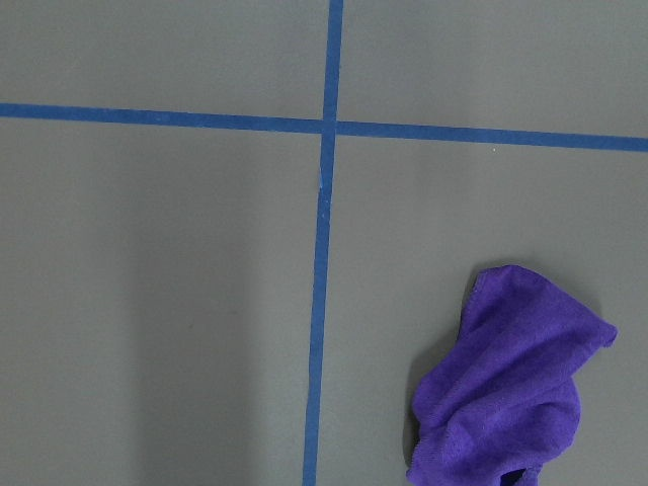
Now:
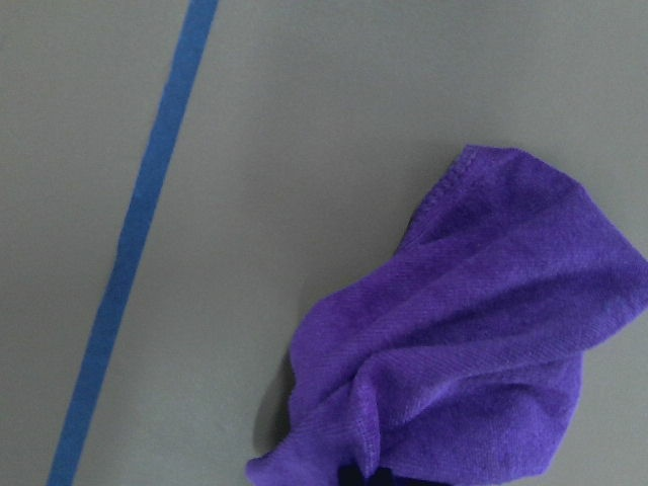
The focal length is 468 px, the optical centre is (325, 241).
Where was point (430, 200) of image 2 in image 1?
[468, 307]
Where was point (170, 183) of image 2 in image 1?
[327, 333]
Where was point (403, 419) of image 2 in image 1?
[482, 436]
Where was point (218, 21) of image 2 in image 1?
[331, 246]
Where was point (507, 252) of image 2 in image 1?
[513, 334]
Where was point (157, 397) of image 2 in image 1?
[347, 448]
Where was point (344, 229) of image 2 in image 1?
[424, 332]
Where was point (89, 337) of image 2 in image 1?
[305, 423]
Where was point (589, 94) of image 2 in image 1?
[546, 218]
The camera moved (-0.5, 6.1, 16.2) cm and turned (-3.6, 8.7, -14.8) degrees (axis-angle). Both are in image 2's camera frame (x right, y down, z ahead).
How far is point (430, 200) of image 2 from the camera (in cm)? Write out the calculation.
Same point in image 1: (468, 307)
Lens distortion: small
With the camera's turn undone = (468, 307) rotated by (3.6, -8.7, 14.8) degrees = (376, 300)
Shift in y = 300 - 200 = 100 px
Pixels from centre = 300 - 241 = 59 px
Depth = (focal length × move down - pixels from centre × move ahead) / shift = (468 × 6.1 - 59 × 16.2) / 100 = (2854.8 - 955.8) / 100 = 1899 / 100 = 19.0 cm
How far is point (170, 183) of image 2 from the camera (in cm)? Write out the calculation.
Same point in image 1: (327, 333)
Lens distortion: small
With the camera's turn undone = (327, 333) rotated by (3.6, -8.7, 14.8) degrees = (237, 292)
Shift in y = 292 - 183 = 109 px
Pixels from centre = 292 - 241 = 51 px
Depth = (focal length × move down - pixels from centre × move ahead) / shift = (468 × 6.1 - 51 × 16.2) / 109 = (2854.8 - 826.2) / 109 = 2028.6 / 109 = 18.6 cm
